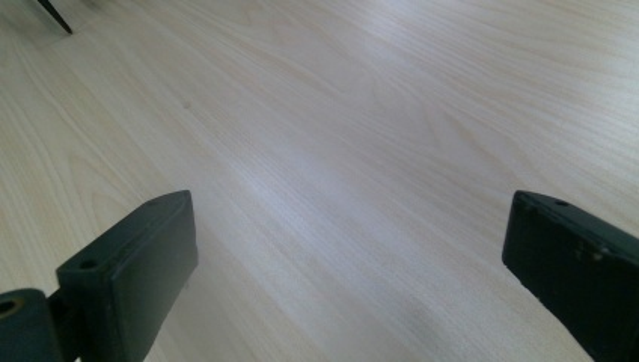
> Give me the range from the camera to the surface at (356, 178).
18.9 cm
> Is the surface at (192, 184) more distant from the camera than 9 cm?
yes
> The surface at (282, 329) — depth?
15.3 cm
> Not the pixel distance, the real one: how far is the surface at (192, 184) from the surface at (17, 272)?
10.2 cm
